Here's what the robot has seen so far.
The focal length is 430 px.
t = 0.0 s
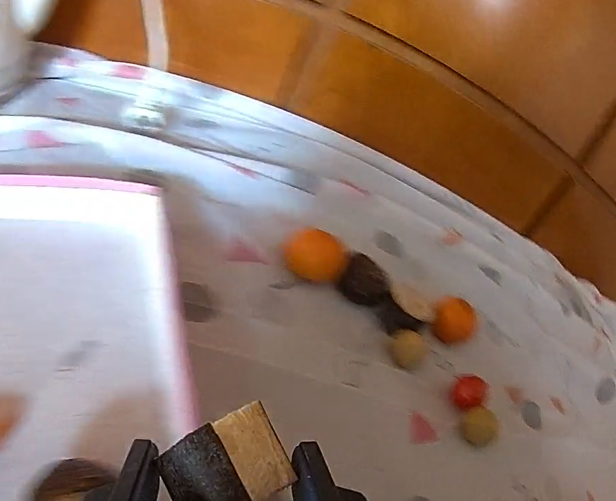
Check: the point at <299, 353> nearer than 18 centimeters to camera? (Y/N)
N
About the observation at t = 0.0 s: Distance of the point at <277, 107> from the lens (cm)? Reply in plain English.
47 centimeters or so.
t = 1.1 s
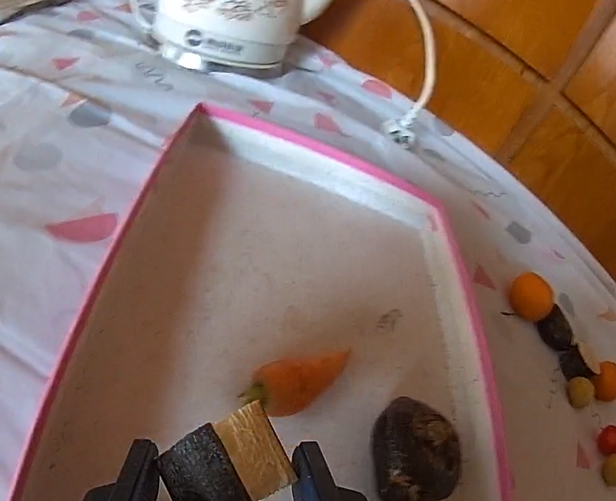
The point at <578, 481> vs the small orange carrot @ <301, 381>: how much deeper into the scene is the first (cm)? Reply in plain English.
8 centimeters farther.
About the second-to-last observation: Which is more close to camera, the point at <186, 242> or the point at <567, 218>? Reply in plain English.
The point at <186, 242> is closer to the camera.
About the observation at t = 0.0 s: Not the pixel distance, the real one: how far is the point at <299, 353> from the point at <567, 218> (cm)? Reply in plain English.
Estimated: 53 centimeters.
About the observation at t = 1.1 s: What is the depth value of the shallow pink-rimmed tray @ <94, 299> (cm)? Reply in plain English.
Maybe 14 centimeters.
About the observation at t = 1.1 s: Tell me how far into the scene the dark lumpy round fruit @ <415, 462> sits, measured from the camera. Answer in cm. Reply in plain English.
Maybe 15 centimeters.
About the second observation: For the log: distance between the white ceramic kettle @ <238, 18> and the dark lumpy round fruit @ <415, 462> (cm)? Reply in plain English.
Best guess: 38 centimeters.
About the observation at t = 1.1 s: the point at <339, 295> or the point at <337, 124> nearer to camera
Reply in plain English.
Looks like the point at <339, 295>.
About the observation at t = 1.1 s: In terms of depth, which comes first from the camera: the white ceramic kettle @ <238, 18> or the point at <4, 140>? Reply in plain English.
The closer one is the point at <4, 140>.
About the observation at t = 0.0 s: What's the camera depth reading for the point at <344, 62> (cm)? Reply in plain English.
The depth is 46 centimeters.
